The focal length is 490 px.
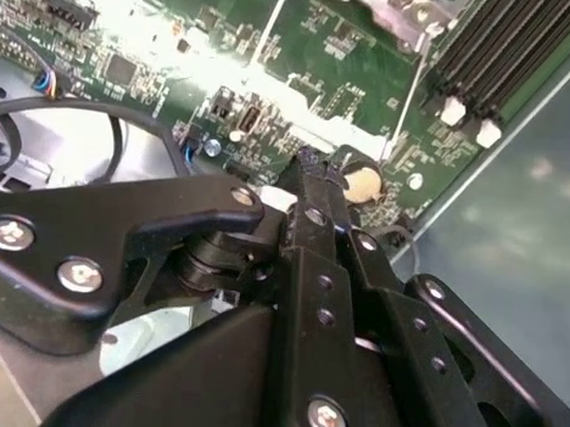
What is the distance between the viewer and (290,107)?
0.220 m

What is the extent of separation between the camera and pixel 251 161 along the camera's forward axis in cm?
23.6

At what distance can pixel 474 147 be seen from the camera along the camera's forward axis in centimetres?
23.2

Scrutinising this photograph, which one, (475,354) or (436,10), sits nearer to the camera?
(475,354)

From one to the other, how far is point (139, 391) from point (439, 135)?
200 mm

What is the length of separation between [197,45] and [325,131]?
69mm

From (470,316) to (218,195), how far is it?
6.6cm

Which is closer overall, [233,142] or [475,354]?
[475,354]

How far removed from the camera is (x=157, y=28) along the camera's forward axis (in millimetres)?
200

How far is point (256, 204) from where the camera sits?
0.383 ft

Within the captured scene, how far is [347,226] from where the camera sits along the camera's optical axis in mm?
141

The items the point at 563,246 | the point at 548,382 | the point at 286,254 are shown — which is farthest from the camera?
the point at 563,246

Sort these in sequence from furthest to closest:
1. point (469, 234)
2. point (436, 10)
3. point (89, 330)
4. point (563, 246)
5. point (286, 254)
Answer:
1. point (469, 234)
2. point (436, 10)
3. point (563, 246)
4. point (286, 254)
5. point (89, 330)

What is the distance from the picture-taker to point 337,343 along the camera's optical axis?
0.078m

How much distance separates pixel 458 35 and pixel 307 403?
183 millimetres

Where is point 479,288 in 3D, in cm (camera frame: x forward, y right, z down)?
(19.8, 7.9, 3.1)

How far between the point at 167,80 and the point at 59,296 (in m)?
0.166

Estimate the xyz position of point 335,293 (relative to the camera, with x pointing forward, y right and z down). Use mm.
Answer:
(91, 9, 15)

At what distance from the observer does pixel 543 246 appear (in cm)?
17.8

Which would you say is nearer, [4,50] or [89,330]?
[89,330]

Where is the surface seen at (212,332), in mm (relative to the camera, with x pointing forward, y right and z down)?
(76, -11, 19)

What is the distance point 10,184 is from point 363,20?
0.188 m

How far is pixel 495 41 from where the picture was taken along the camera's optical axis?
0.660 ft
